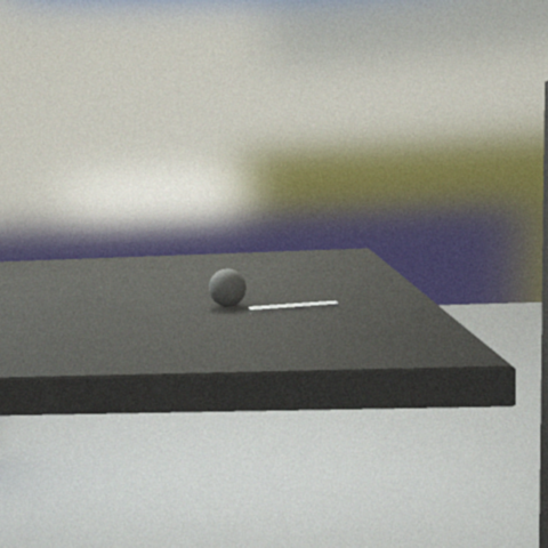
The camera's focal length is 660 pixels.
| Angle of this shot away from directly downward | 83 deg |
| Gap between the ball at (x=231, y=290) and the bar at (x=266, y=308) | 2 centimetres |
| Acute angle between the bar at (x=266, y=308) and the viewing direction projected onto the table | 79 deg |
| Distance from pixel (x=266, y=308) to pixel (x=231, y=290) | 5 centimetres |
